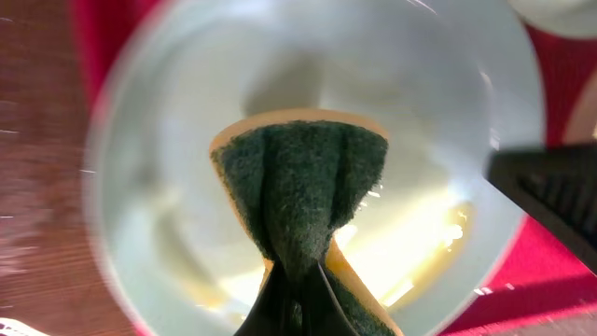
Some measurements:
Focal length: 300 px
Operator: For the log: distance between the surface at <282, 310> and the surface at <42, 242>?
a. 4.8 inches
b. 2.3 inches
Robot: a
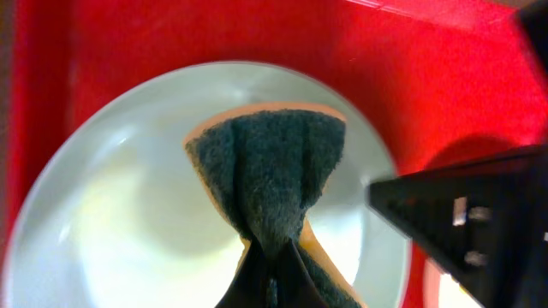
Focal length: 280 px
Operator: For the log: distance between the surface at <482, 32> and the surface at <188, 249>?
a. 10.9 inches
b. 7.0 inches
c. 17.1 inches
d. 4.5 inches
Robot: a
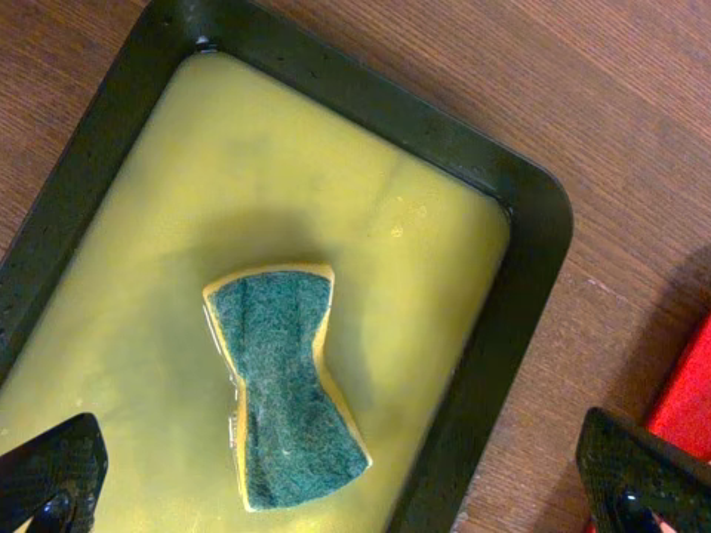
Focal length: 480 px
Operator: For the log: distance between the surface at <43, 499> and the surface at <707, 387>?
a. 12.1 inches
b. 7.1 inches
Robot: a
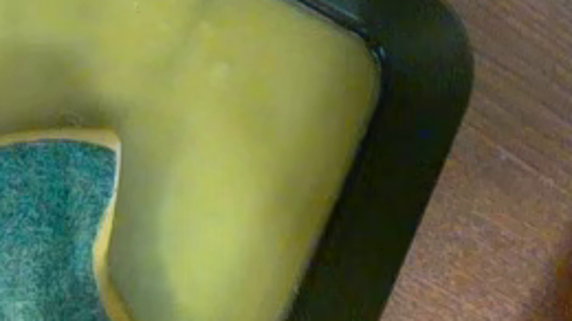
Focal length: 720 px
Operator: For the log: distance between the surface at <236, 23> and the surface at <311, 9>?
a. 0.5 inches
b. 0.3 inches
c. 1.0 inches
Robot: c
